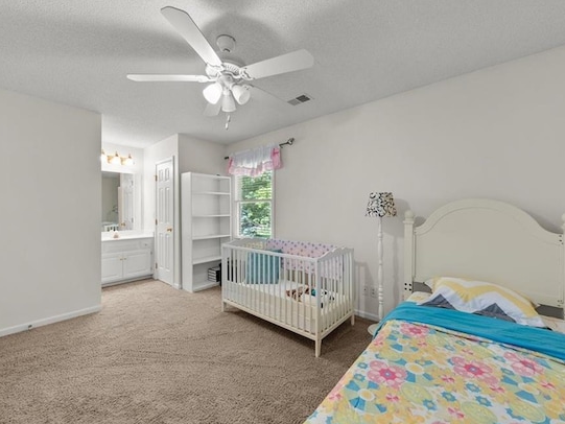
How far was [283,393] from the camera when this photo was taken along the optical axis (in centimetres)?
173

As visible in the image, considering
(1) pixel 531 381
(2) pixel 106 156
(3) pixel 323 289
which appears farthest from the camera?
(2) pixel 106 156

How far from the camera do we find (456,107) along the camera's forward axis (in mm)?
2323

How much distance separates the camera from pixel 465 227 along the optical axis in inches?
84.5

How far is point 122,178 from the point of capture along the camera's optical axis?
178 inches

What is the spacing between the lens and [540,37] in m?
1.80

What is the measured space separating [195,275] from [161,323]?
1.25m

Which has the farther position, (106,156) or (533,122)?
(106,156)

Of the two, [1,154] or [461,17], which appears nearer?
[461,17]

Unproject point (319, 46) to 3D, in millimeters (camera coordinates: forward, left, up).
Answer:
(1865, -263, 1205)

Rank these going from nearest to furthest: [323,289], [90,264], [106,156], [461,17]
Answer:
[461,17], [323,289], [90,264], [106,156]

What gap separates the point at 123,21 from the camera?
5.20ft

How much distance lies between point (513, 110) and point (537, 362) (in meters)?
1.87

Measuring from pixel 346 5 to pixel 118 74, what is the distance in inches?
77.0

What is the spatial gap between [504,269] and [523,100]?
1335mm

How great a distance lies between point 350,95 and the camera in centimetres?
268

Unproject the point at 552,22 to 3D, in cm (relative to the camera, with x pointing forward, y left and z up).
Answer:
(166, -173, 121)

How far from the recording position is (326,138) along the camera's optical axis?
322 centimetres

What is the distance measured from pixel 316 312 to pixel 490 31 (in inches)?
93.9

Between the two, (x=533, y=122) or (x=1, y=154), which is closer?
(x=533, y=122)

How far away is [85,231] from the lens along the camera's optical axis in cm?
301

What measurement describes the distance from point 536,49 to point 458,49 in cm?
58

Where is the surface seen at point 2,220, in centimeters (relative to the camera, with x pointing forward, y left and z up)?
(247, 277, -9)
